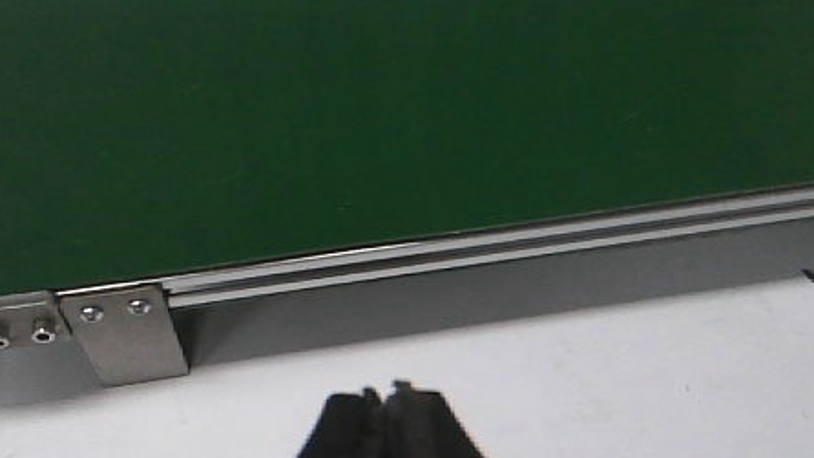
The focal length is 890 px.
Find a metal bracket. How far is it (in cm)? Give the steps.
Pixel: (123, 327)
Edges: (78, 341), (171, 324)
Apparent span = √((171 − 78)² + (341 − 324)²) = 95 px
Physical span ≈ 3.3 cm
Depth = focal length × physical span ÷ apparent span = 890 × 3.3 ÷ 95 = 30.9 cm
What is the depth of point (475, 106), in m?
0.348
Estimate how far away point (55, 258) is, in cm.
30.5
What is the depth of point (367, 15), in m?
0.374
